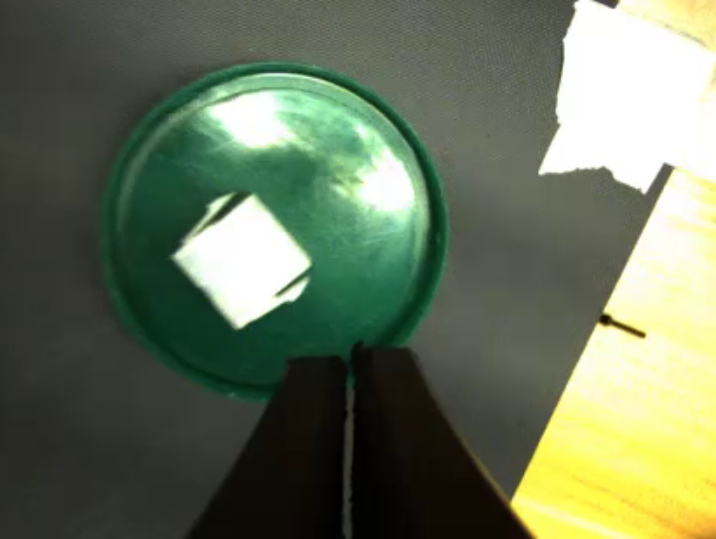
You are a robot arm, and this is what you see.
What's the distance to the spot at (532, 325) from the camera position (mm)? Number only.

219

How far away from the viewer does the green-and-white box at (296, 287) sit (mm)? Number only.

not visible

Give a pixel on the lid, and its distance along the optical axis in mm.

(370, 288), 211 mm

